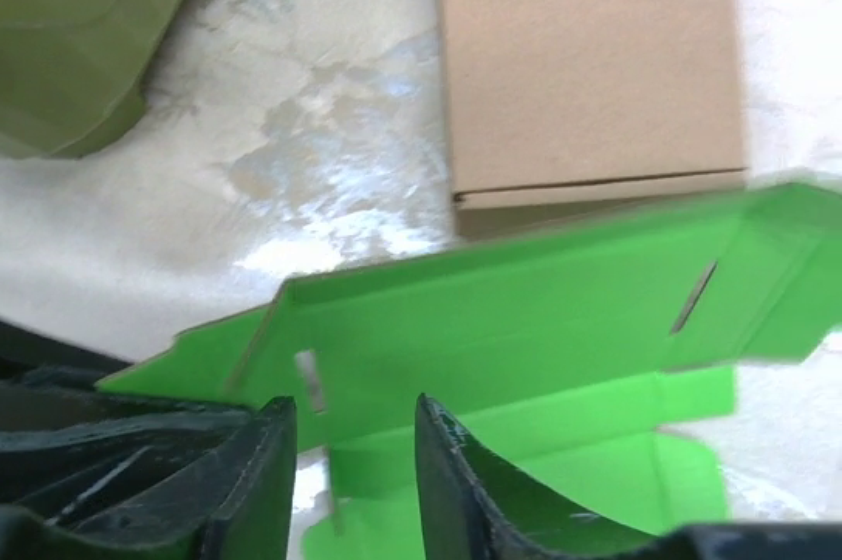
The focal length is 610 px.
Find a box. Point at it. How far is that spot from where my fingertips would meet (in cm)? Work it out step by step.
Where the fingertips would meet: at (353, 410), depth ≈ 14.9 cm
Box: at (592, 65), depth ≈ 19.4 cm
Forward = object depth - fingertip depth = 19.4 - 14.9 = 4.5 cm
Right of the fingertips ≈ 7.6 cm
Down from the fingertips ≈ -10.5 cm
Distance = √(forward² + right² + down²) = √(4.5² + 7.6² + (-10.5)²) = 13.7 cm
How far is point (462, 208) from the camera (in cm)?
20.1
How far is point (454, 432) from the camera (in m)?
0.116
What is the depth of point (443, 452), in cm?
10.4
